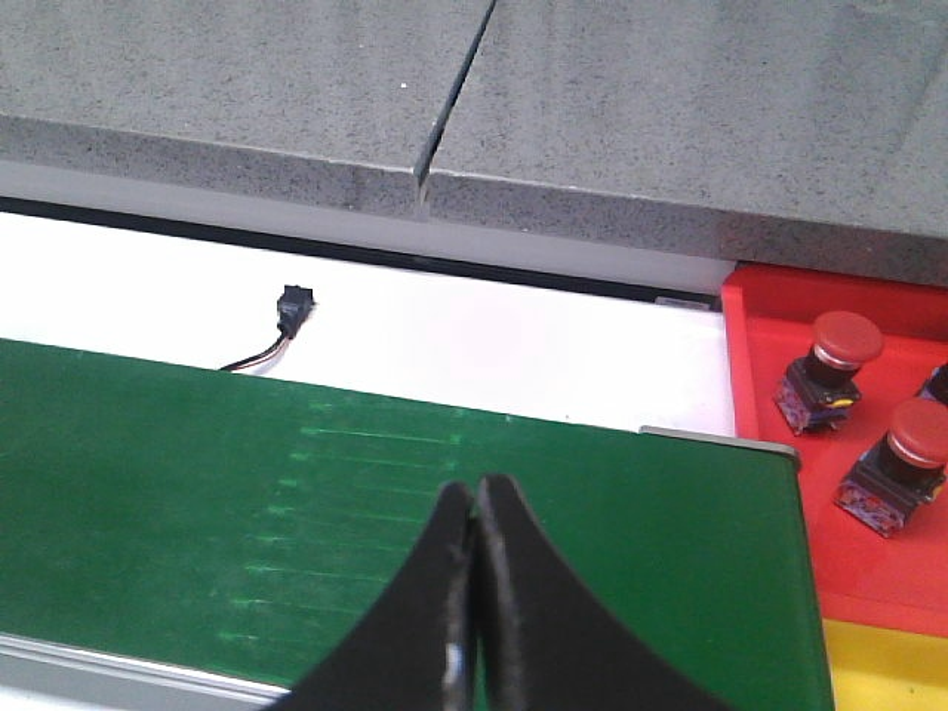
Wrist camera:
distance from fingertips to the red button at column 848, row 336 (cm) ... 35.9
Vertical direction from the gripper axis to the red tray at column 877, row 581 in wrist view ... down
the red tray at column 877, row 581 depth (cm) ... 39.0
left/right shift for the red tray at column 877, row 581 (cm; positive means left) ... -21.1
